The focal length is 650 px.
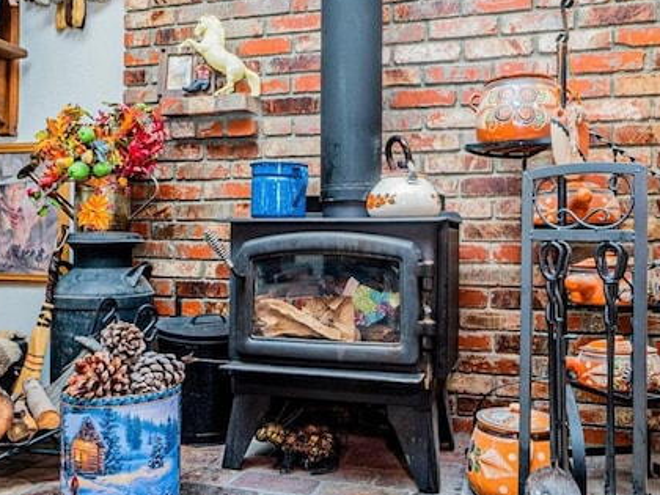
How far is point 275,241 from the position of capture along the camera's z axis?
173 cm

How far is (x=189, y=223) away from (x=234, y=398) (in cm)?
82

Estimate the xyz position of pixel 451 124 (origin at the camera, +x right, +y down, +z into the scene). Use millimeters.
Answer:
(399, -402, 2104)

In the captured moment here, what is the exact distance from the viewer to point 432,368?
1676mm

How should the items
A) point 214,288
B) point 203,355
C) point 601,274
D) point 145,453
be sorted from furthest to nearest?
point 214,288 > point 203,355 > point 145,453 > point 601,274

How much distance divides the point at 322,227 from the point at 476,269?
622mm

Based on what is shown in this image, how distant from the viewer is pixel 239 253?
1771 mm

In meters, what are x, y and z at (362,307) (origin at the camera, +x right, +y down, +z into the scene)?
(0.09, 0.16, 1.71)

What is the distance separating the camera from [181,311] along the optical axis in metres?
2.38

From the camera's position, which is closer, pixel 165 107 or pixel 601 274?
pixel 601 274

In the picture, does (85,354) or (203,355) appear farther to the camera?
(203,355)

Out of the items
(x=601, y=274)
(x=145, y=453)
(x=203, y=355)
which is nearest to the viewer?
(x=601, y=274)

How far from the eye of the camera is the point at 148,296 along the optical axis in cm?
217

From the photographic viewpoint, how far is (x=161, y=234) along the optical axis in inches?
95.1

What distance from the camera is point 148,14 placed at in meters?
2.41

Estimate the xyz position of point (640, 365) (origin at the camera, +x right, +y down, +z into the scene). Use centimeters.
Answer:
(58, 22, 121)

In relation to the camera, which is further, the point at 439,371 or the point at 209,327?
the point at 209,327

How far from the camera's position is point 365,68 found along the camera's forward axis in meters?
1.86

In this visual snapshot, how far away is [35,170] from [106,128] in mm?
480

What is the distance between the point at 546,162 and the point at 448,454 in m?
0.95

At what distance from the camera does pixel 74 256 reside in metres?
2.18

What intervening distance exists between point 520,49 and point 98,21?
5.21ft

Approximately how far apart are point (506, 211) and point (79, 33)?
176 cm
